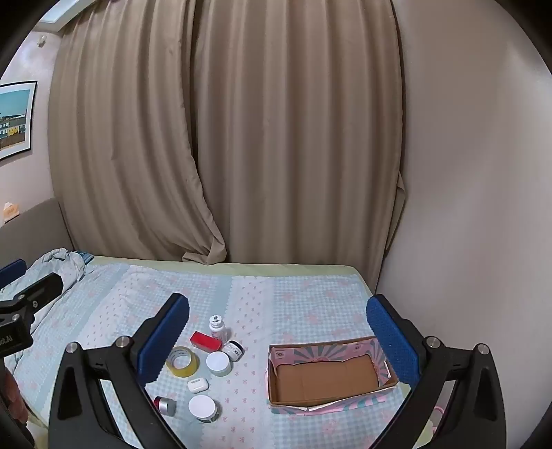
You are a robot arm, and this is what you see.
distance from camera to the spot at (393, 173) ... 75.9 cm
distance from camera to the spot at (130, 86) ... 55.5 cm
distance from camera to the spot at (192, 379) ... 45.6 cm
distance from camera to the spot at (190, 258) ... 96.6 cm
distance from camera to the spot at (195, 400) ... 37.7 cm
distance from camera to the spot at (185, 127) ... 63.5 cm
